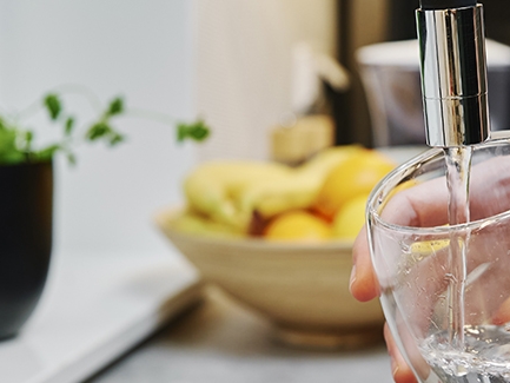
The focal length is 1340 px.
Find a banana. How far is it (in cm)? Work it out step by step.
Position in the image: (258, 186)
Endpoints: (187, 200), (364, 149)
Size in the image = sqrt((364 - 187)**2 + (200 - 149)**2) = 184 px
Actual size ~ 17.1 cm
Depth = focal length * actual size / size in the image = 1340 * 17.1 / 184 = 124.5 cm
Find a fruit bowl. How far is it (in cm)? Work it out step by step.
Position in the image: (285, 285)
Endpoints: (158, 224), (379, 330)
Size in the image = sqrt((379 - 158)**2 + (330 - 224)**2) = 245 px
Actual size ~ 21.2 cm
Depth = focal length * actual size / size in the image = 1340 * 21.2 / 245 = 116.0 cm
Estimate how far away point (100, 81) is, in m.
1.49
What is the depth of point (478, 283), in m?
0.71
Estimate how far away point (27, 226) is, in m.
1.07
